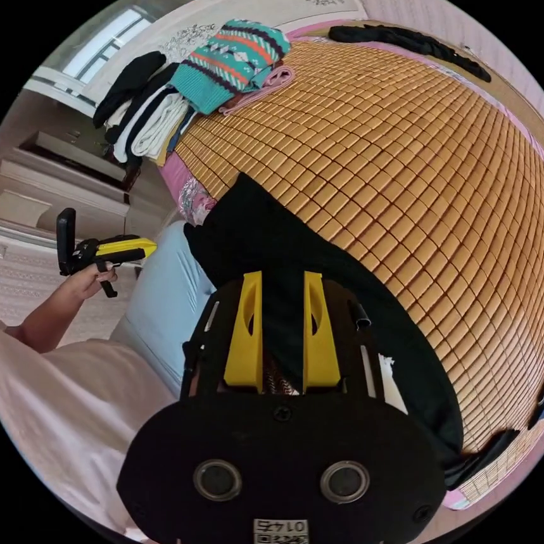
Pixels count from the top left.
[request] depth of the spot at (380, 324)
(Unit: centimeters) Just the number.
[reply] 17.3
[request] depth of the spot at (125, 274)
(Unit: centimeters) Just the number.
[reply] 104.9
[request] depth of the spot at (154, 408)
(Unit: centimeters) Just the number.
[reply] 17.8
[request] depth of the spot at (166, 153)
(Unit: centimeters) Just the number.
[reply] 43.4
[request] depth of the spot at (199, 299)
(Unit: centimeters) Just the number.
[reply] 33.3
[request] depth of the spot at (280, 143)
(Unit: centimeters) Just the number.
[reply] 26.2
